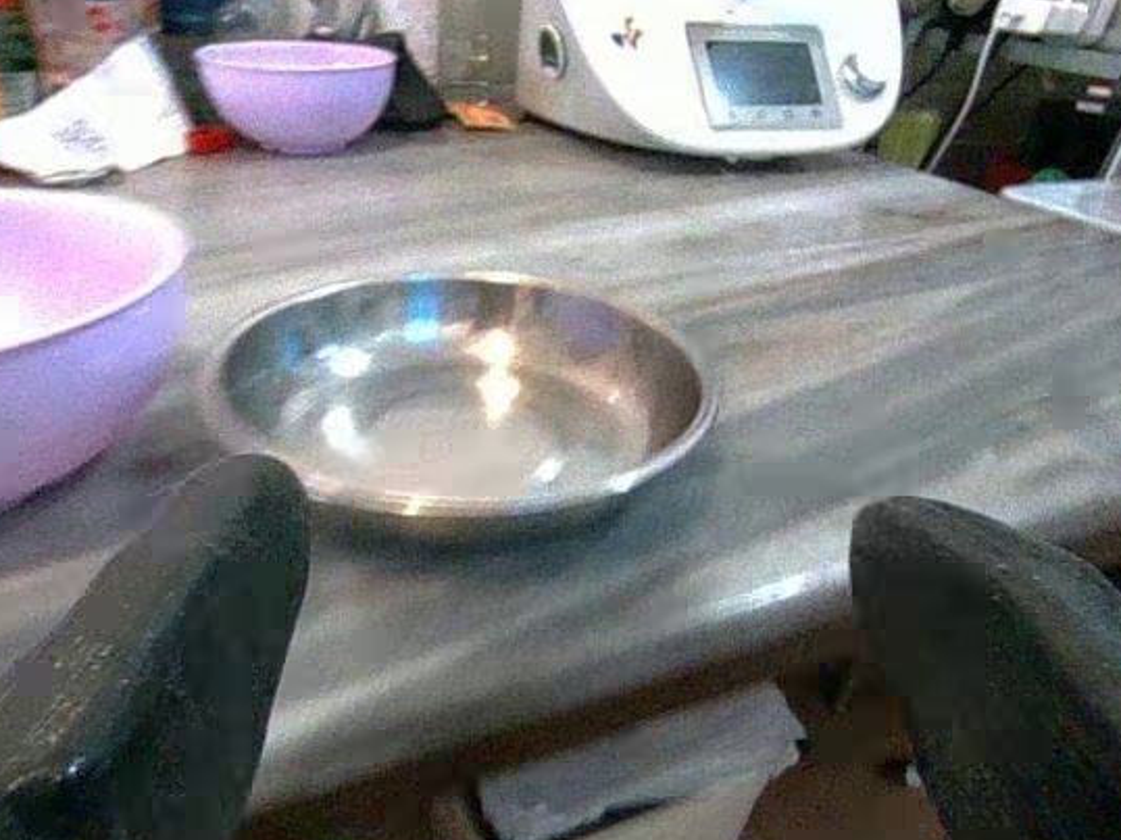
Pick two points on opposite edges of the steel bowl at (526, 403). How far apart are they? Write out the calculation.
True size ≈ 15.2 cm
Opposite edges: (205, 413), (713, 398)
Apparent size = √((713 − 205)² + (413 − 398)²) = 508 px
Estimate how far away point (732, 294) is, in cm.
42.4
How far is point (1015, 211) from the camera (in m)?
0.587
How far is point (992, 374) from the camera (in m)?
0.367
